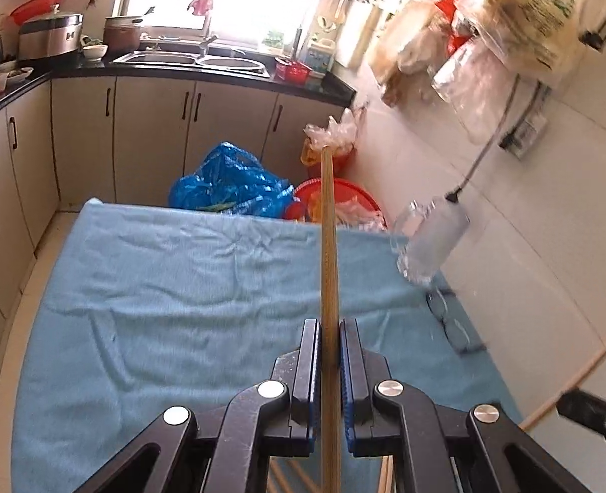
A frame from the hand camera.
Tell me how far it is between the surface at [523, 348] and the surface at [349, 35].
Around 153.6 cm.
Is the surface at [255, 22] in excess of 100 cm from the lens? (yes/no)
Yes.
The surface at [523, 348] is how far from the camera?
Around 49.9 cm.
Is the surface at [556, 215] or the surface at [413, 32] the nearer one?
The surface at [556, 215].
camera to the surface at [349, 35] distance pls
Around 129.7 cm.
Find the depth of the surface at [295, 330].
Around 40.1 cm.
